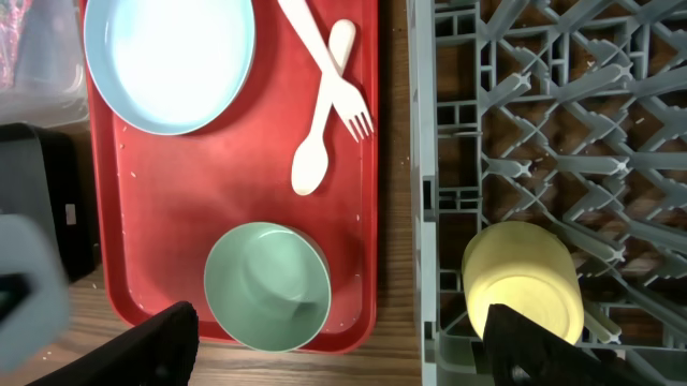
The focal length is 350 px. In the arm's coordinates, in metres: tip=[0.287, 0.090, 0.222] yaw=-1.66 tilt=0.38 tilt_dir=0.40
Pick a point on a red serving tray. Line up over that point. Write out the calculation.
Red serving tray: at (187, 186)
Where the gripper would land: (388, 207)
Offset right in the image: about -0.207 m
Offset up in the image: about 0.016 m
Image right, in the arm's axes = (cos(yaw), sin(yaw)) = (cos(-1.66), sin(-1.66)) = (-0.089, -0.996)
Image up, in the arm's axes = (-sin(yaw), cos(yaw)) = (0.996, -0.089)
Move = offset right * image right + offset up * image up = -0.207 * (-0.089, -0.996) + 0.016 * (0.996, -0.089) = (0.034, 0.205) m
Target = tip + move = (0.287, 0.090) + (0.034, 0.205) = (0.321, 0.295) m
Distance to move = sqrt(0.034^2 + 0.205^2) = 0.208 m
Lined up to begin with (within 0.02 m)? 0.208 >= 0.02, so no
